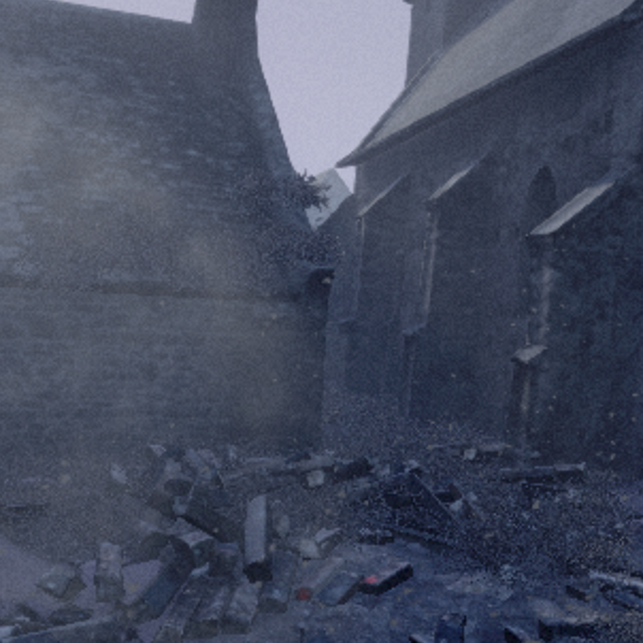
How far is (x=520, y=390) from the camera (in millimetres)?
10225

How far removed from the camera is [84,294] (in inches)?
414

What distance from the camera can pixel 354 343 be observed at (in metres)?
18.2

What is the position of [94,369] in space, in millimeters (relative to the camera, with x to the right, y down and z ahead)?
(-3490, 777, 10581)

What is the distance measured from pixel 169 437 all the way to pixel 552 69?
30.4ft

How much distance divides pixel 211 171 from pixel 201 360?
396cm

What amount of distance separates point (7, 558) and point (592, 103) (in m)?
10.5

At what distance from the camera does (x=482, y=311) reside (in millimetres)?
14216

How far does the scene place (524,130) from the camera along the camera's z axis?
13.1 m

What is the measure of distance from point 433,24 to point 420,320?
13.8m

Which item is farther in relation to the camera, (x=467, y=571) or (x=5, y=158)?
(x=5, y=158)

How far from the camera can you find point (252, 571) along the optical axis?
6152 mm

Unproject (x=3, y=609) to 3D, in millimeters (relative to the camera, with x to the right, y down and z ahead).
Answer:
(-2526, 2307, 5329)

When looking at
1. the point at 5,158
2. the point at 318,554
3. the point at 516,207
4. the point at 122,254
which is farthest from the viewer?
the point at 516,207

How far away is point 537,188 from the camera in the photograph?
42.3 feet

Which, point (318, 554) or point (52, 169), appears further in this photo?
point (52, 169)

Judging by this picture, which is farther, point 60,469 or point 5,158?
point 5,158

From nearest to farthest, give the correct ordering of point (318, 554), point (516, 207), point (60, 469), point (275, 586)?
point (275, 586) < point (318, 554) < point (60, 469) < point (516, 207)

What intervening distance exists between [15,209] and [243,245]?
11.9 feet

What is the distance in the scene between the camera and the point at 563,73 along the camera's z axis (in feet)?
39.6

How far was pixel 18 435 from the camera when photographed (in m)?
10.3

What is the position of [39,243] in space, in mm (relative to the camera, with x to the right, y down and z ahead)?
(-4113, -1095, 10176)

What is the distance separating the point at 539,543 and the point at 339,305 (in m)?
16.2
